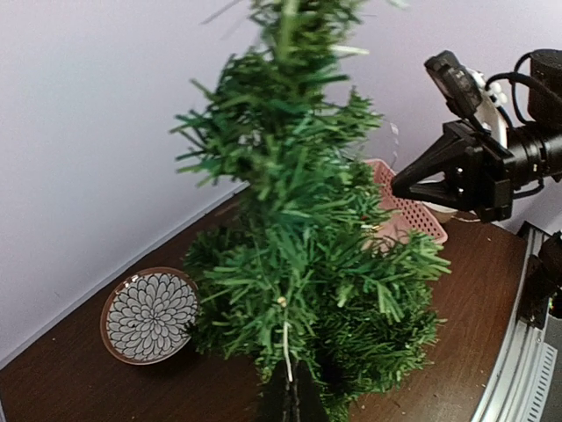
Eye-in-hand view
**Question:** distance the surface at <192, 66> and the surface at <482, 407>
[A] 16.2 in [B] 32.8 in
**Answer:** [B]

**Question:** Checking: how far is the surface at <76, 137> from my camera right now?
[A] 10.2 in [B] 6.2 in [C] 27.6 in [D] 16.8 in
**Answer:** [D]

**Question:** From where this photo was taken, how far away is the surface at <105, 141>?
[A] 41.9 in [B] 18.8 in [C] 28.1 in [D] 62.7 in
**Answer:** [B]

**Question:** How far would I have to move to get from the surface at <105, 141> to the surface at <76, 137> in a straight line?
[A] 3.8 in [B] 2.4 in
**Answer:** [B]

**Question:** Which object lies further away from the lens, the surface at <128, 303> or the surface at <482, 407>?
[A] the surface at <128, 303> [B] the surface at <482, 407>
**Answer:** [A]

